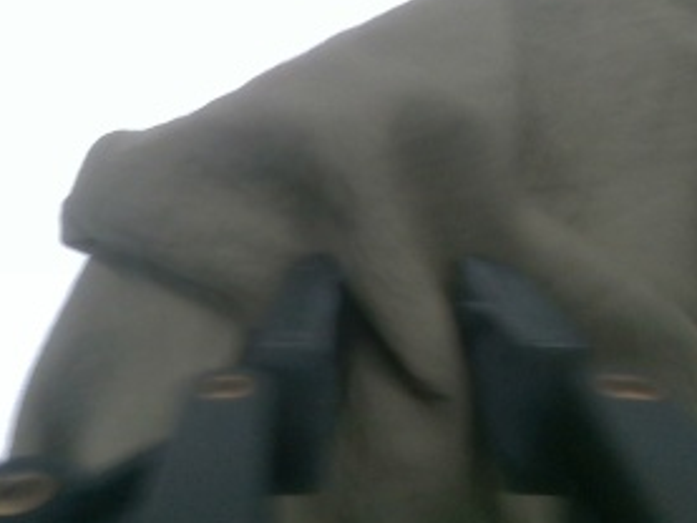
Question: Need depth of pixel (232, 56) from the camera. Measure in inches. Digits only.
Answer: 7.7

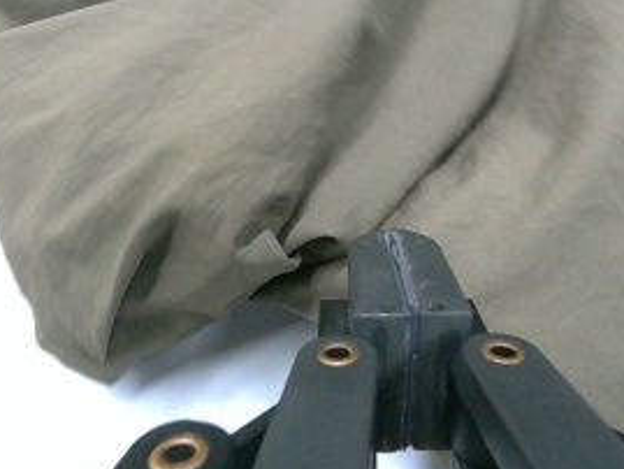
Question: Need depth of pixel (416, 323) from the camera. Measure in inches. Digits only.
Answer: 3.1

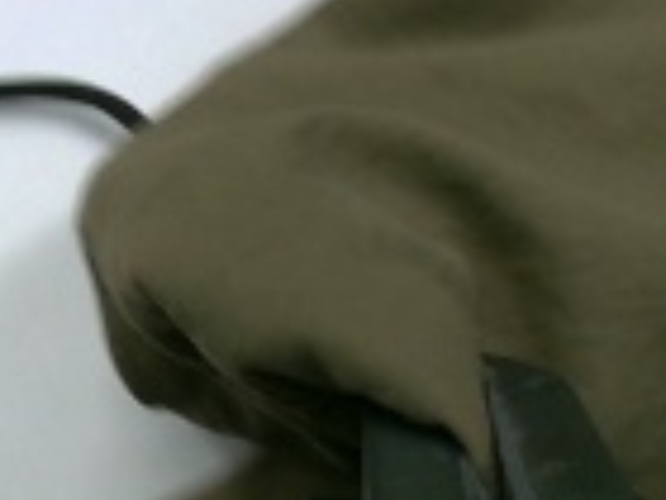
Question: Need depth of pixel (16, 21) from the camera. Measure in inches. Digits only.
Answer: 11.6

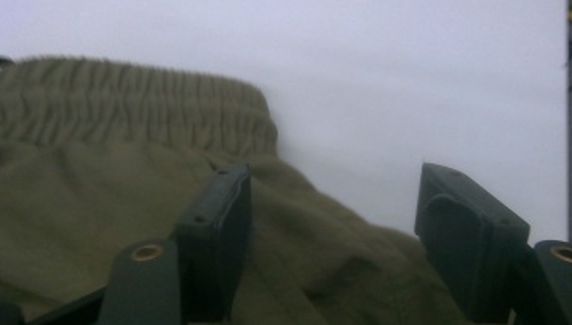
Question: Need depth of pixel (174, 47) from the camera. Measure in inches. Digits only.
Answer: 8.6

